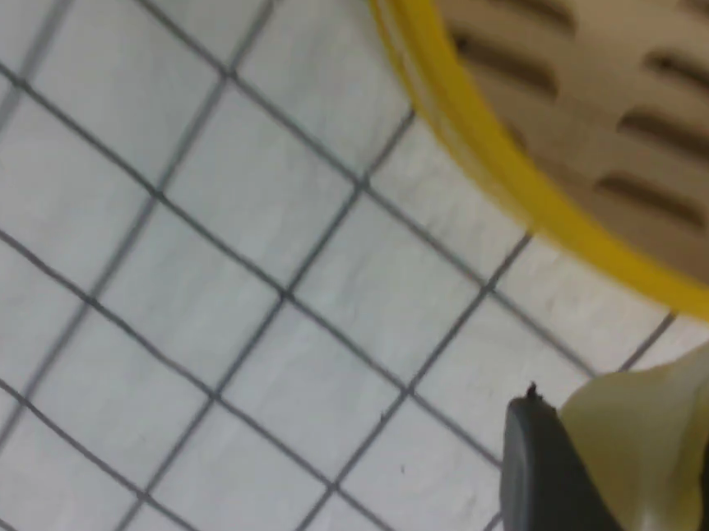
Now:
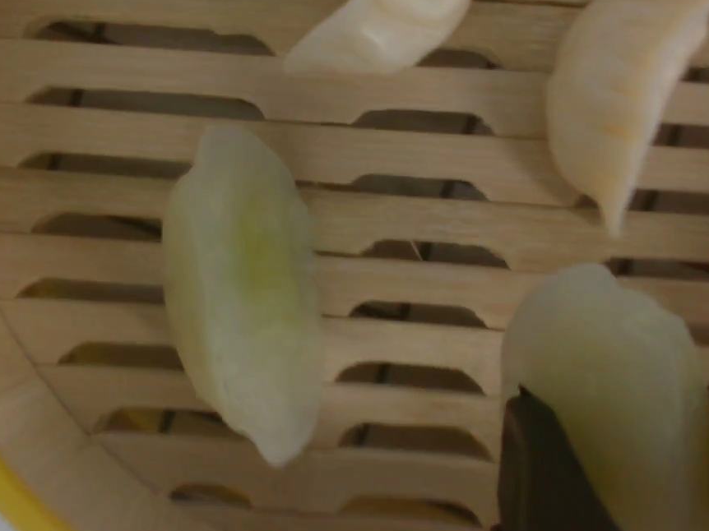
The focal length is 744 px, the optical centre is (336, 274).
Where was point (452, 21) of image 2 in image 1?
out of view
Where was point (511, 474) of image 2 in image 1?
on the gripper
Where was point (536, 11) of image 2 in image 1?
out of view
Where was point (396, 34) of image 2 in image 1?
out of view
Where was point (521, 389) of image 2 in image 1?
on the gripper
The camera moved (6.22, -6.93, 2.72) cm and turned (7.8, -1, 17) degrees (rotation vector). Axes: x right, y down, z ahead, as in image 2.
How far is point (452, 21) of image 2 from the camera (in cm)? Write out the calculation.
In image 1: out of view, so can't triangulate
Depth ~ 15.8 cm
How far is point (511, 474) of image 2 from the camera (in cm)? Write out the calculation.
In image 1: it moves with the camera, so can't triangulate
Depth ~ 9.3 cm
